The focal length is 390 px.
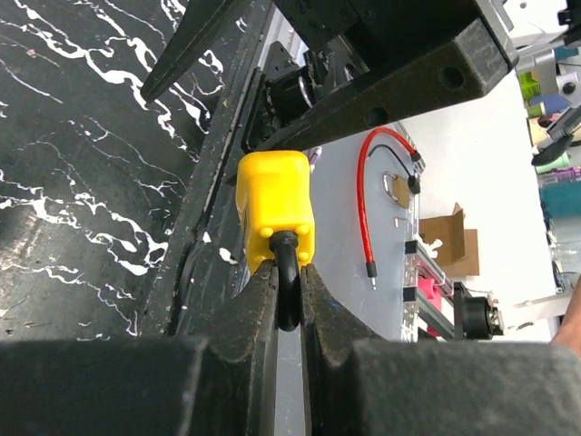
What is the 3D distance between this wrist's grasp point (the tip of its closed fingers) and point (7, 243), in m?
0.215

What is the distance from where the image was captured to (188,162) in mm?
396

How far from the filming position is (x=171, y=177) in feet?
1.234

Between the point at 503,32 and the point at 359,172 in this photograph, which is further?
the point at 359,172

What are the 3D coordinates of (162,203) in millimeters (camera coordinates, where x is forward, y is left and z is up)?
(361, 118, 13)

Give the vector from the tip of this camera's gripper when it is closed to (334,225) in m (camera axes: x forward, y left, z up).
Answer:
(0.462, -0.069, 0.007)

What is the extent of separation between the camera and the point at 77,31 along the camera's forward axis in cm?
32.4

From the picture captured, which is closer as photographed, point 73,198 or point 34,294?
point 34,294

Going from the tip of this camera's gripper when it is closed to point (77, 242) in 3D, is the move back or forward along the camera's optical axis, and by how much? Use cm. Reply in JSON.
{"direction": "forward", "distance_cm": 14.5}

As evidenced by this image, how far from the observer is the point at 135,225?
33.7 centimetres

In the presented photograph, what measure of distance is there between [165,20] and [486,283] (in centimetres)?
227.0

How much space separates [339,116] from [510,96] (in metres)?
3.064

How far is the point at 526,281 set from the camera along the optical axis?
2.117 m

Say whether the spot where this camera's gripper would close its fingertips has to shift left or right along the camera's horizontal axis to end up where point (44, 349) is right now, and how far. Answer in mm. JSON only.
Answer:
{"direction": "left", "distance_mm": 21}

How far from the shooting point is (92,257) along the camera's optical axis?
0.987 feet

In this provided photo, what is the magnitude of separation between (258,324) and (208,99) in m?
0.392

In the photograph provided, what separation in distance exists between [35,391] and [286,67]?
583mm

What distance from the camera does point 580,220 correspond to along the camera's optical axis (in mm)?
2260

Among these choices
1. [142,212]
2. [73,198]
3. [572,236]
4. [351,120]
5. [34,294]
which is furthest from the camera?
[572,236]

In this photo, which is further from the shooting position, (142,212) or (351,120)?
(142,212)

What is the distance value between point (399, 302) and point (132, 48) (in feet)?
2.065

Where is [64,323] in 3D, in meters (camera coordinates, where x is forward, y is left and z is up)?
(0.277, 0.160, -0.075)

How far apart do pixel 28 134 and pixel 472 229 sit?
2424mm

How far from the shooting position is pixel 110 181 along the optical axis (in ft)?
1.063

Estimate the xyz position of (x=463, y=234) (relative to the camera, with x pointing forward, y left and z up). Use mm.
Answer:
(2150, -956, -93)

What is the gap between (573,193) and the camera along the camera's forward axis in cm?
224.3

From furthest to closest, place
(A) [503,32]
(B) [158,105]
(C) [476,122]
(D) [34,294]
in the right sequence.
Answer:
(C) [476,122] > (B) [158,105] > (D) [34,294] > (A) [503,32]
